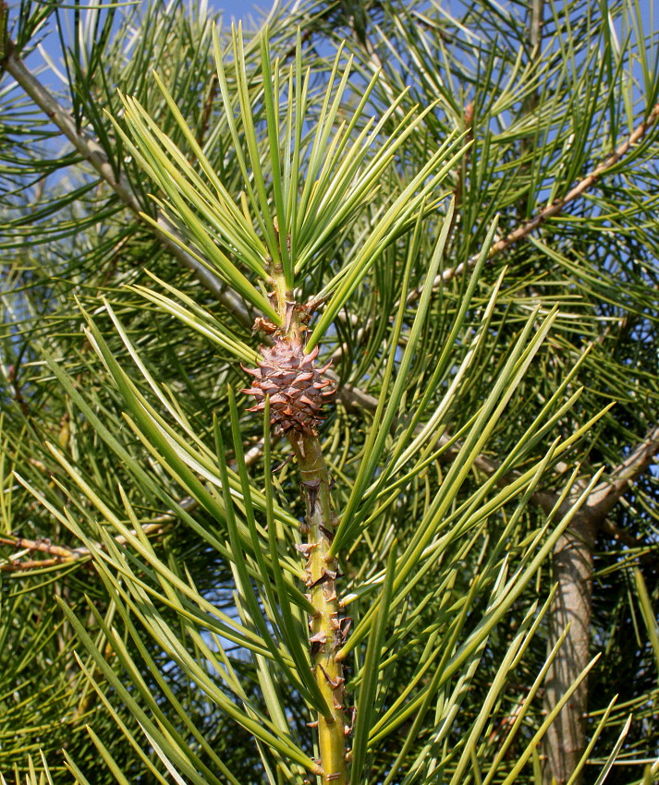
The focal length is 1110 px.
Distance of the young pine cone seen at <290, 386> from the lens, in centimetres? approximately 30.9 cm
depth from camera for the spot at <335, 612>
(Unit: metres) approximately 0.305 m
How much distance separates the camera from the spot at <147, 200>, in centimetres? approximately 46.1 cm
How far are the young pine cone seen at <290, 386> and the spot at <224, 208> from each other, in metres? approximately 0.066 m
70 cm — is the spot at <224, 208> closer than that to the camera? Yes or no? yes
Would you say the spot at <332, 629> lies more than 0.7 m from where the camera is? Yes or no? no
